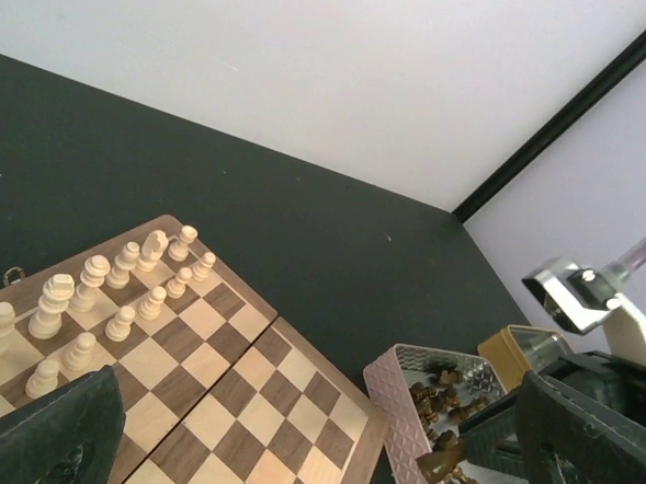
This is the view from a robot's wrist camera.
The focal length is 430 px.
[INFO] closer to camera (the surface at (327, 206) vs the surface at (595, 469)): surface at (595, 469)
[INFO] the surface at (197, 24) distance from the surface at (595, 469) (inches): 23.2
[INFO] distance from the surface at (406, 255) to the surface at (327, 206) (inches): 6.1
[INFO] the surface at (110, 214) camera range (inches): 15.6
[INFO] the surface at (499, 47) camera depth (inches): 27.7
[INFO] 3D distance between the surface at (499, 47) and the surface at (110, 214) (inches): 25.3
[INFO] the surface at (197, 24) or the surface at (591, 88) farther away: surface at (591, 88)
